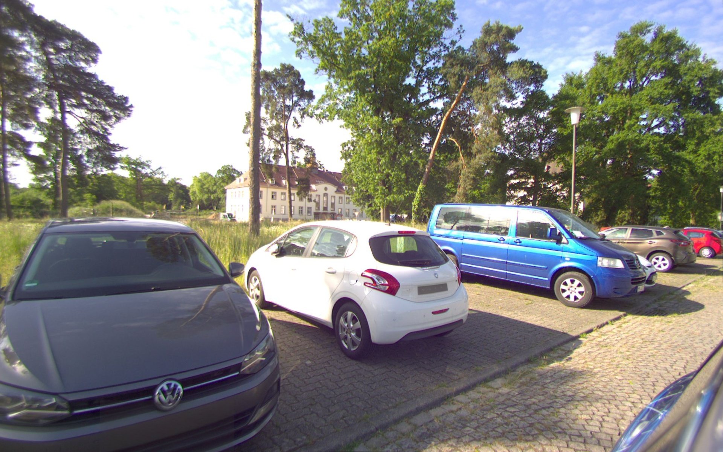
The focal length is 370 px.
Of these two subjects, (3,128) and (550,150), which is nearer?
(3,128)

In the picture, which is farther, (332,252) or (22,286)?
(332,252)

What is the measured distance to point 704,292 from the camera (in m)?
9.19

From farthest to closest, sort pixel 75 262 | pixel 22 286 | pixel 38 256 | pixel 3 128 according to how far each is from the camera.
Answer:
pixel 3 128, pixel 75 262, pixel 38 256, pixel 22 286

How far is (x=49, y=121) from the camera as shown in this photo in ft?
110

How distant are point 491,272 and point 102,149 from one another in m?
42.2

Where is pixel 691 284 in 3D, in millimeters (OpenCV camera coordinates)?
(9256, 1686, 10336)

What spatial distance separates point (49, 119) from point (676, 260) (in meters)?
45.3

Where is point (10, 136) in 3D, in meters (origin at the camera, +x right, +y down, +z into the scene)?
(-35.78, -8.48, 38.61)

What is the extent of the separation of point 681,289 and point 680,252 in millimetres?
4608

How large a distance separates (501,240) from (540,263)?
98 cm

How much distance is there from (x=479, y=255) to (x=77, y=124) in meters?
44.5

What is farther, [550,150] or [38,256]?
[550,150]

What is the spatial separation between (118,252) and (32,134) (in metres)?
45.1

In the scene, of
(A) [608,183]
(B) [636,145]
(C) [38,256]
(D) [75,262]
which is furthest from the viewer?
(A) [608,183]

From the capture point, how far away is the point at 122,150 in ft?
133

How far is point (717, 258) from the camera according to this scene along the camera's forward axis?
18.2 m

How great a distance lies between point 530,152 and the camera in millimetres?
41373

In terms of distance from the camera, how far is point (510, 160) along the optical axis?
43589 millimetres

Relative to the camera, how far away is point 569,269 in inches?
301

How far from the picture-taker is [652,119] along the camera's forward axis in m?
48.4

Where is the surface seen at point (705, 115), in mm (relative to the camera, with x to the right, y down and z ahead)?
(40294, -11762, 43224)

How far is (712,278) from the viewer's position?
11.8 m
